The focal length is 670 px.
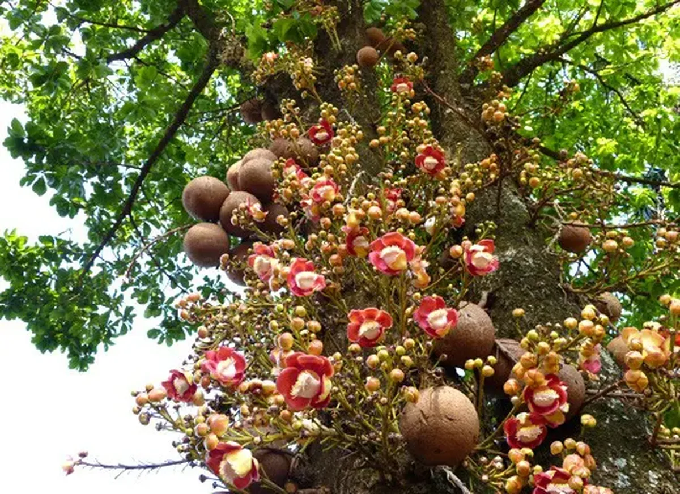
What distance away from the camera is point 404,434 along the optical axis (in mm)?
1519

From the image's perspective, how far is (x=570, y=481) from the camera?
133 cm

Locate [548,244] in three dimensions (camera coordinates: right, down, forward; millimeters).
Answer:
(755, -9, 2406)

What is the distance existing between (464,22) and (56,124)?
2.90 m

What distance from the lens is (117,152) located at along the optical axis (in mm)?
4551

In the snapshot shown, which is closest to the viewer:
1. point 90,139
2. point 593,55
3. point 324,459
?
point 324,459

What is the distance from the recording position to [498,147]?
8.18 ft

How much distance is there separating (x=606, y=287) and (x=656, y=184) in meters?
1.51

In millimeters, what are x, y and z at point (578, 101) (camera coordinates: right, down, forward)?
(2294, -1396, 6391)

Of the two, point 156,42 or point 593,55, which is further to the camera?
point 156,42

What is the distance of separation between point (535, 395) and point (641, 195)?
14.4 ft

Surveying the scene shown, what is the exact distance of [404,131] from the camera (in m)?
2.71

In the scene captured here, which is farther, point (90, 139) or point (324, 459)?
point (90, 139)

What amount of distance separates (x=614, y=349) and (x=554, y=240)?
0.43m

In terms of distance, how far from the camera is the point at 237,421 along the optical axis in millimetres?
1696

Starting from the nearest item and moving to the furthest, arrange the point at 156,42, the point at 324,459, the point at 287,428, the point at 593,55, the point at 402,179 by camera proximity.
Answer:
the point at 287,428
the point at 324,459
the point at 402,179
the point at 593,55
the point at 156,42

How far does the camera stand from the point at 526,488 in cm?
162

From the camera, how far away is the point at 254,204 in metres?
2.50

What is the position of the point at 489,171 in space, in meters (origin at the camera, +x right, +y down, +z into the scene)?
(0.56, -0.29, 2.51)

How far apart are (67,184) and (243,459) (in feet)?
10.4

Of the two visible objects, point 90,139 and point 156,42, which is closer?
point 90,139

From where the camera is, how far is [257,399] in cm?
159

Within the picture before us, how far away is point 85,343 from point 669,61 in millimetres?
5669
